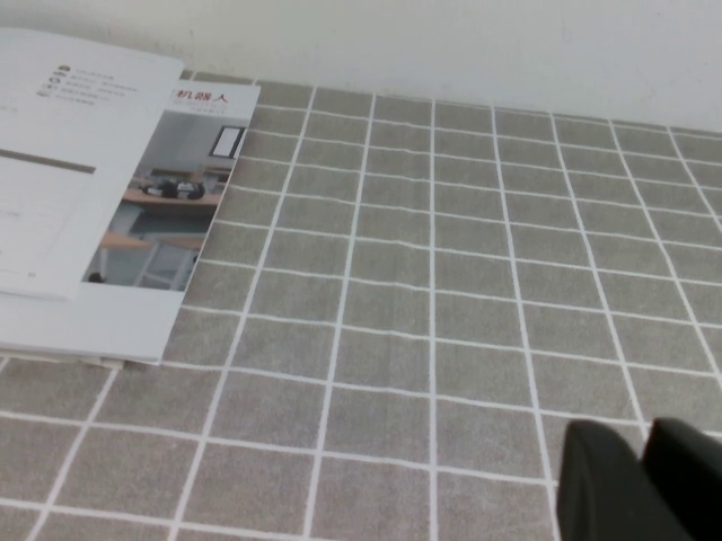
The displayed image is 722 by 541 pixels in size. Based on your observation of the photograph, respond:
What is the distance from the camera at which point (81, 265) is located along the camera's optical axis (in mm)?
344

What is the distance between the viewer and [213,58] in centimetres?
54.8

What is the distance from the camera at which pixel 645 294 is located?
0.40 m

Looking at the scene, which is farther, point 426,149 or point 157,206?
point 426,149

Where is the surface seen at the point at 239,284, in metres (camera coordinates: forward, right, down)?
(0.365, -0.064, -0.001)

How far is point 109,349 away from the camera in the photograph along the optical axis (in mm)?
308

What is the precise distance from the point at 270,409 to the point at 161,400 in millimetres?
47

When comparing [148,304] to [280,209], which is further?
[280,209]

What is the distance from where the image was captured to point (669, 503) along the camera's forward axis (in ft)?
0.34

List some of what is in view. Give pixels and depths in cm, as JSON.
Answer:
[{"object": "book", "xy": [100, 224], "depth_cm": 37.0}]

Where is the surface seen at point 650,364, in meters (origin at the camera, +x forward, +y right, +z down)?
(0.354, 0.149, 0.040)

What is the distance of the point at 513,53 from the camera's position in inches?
20.95

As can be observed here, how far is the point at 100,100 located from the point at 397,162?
0.675 ft

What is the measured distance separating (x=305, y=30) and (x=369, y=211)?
0.18 m

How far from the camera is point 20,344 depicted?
30.4cm

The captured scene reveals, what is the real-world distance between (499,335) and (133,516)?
0.20 meters

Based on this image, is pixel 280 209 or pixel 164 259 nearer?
pixel 164 259

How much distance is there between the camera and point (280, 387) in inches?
12.38
